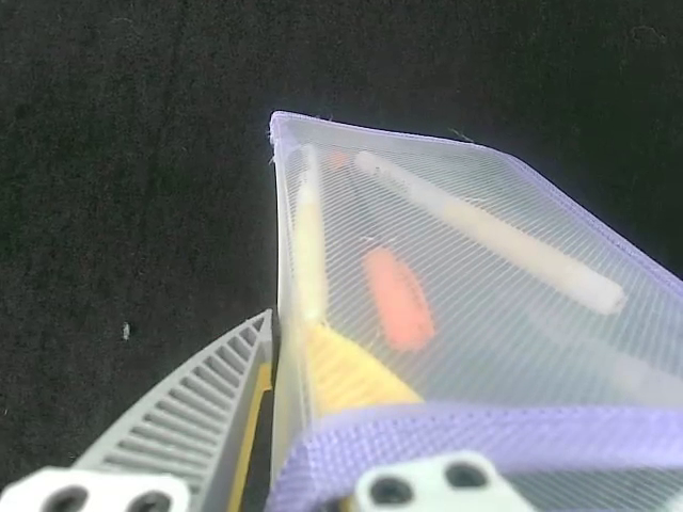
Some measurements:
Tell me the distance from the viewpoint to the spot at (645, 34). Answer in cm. 25 centimetres
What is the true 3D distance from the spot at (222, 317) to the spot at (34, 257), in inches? 4 inches
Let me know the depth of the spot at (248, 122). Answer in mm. 242 millimetres
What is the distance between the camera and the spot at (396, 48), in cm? 24 centimetres
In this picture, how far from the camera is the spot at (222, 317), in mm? 253 millimetres
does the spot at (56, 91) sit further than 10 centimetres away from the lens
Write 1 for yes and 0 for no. 1
